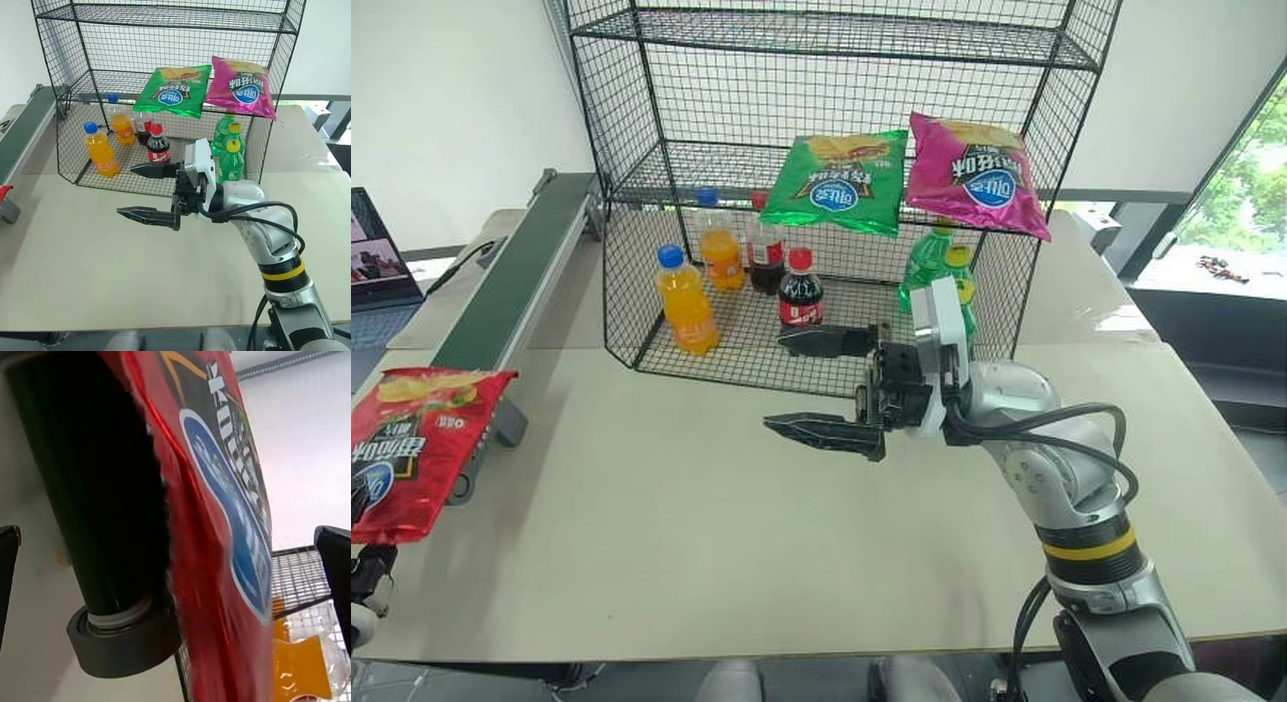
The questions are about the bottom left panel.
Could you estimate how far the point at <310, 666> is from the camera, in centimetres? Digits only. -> 41.7
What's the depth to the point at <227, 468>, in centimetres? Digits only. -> 11.6
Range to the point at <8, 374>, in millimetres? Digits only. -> 113
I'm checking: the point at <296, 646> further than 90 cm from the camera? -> No
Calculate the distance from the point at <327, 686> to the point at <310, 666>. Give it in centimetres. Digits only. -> 2.1
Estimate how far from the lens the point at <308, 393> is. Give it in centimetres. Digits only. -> 83.4
